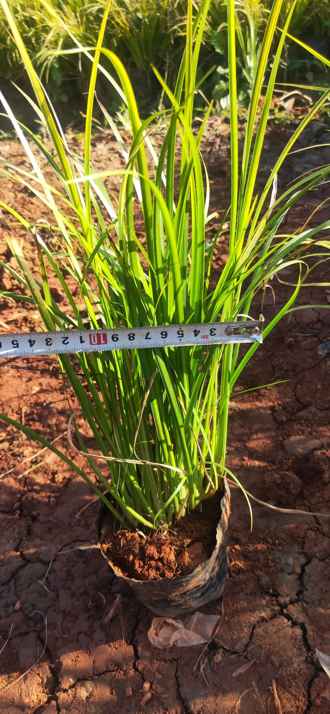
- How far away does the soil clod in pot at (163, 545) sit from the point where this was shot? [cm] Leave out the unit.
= 32.5
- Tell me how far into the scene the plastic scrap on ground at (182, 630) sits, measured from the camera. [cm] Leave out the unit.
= 35.5
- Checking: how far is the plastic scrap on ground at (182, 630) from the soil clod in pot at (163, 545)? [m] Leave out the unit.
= 0.083
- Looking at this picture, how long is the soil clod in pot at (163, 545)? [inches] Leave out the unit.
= 3.0
